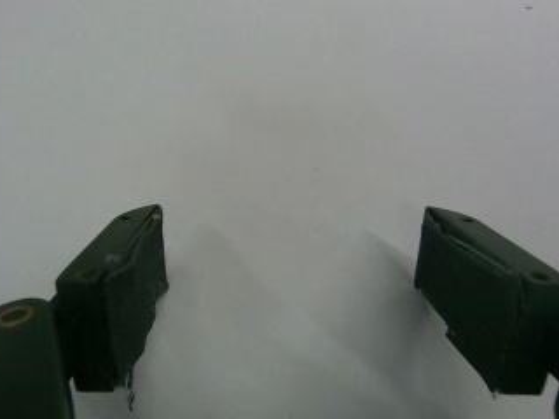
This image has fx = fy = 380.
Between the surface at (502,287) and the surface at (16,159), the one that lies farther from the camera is the surface at (16,159).
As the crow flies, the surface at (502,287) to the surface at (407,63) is 120 mm.
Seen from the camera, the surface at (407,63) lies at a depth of 159 mm.
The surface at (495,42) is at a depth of 171 mm.
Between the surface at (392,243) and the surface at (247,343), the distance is 52 mm.
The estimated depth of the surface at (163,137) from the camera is 129 mm.
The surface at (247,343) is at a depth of 98 mm.
